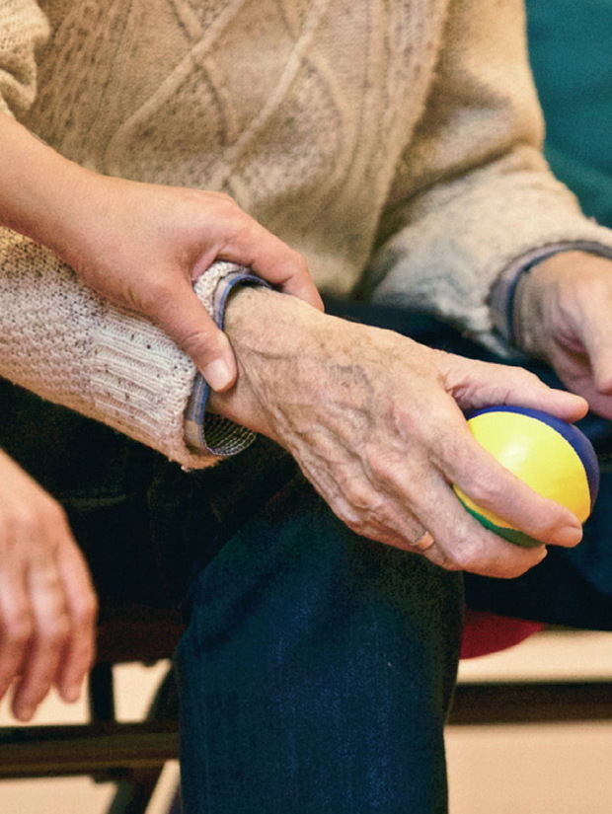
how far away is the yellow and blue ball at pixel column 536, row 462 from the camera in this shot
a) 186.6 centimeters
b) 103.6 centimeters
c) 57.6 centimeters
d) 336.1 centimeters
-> c)
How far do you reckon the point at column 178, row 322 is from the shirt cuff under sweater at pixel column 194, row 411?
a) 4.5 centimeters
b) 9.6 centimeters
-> a)
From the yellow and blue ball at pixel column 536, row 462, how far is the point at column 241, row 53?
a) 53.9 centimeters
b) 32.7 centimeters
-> b)
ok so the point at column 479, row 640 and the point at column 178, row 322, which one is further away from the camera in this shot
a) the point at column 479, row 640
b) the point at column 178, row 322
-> a)
